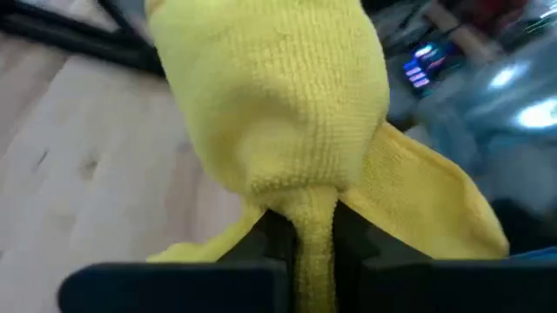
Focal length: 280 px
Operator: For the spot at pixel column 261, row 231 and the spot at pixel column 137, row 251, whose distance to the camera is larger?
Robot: The spot at pixel column 137, row 251
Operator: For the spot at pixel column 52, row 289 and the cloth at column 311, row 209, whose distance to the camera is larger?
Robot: The spot at pixel column 52, row 289
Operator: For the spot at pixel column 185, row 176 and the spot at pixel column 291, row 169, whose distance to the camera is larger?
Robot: The spot at pixel column 185, row 176
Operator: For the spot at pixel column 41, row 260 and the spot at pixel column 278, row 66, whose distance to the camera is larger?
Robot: The spot at pixel column 41, row 260
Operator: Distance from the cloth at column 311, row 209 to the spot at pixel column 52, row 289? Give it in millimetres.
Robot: Around 303 millimetres
